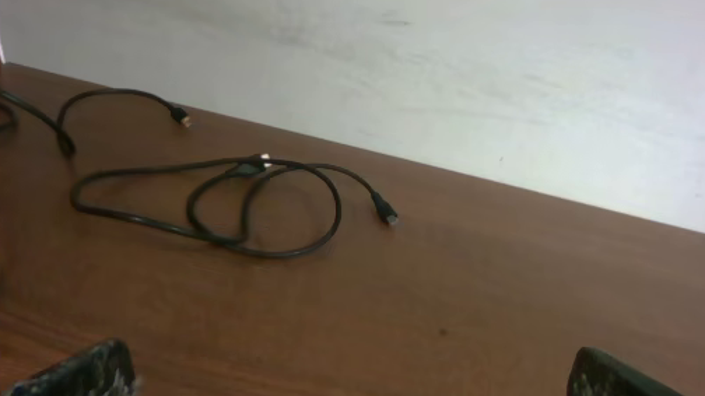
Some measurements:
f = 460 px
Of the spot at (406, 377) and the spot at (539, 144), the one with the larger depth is the spot at (539, 144).
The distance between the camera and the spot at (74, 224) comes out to 14.9 inches.
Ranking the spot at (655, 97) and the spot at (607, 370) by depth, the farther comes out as the spot at (655, 97).
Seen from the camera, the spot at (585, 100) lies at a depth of 22.2 inches.
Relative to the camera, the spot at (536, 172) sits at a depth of 24.3 inches.
